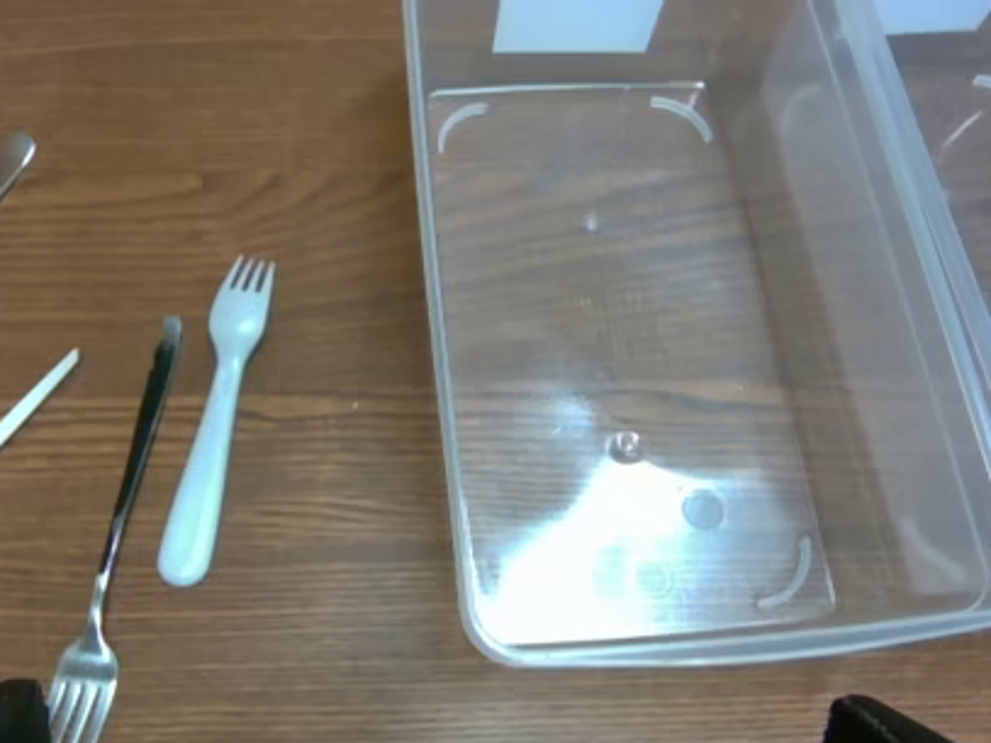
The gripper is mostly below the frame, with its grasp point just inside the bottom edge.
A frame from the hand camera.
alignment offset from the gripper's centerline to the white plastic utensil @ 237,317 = left by 92 mm / down by 37 mm
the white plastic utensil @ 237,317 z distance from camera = 363 mm
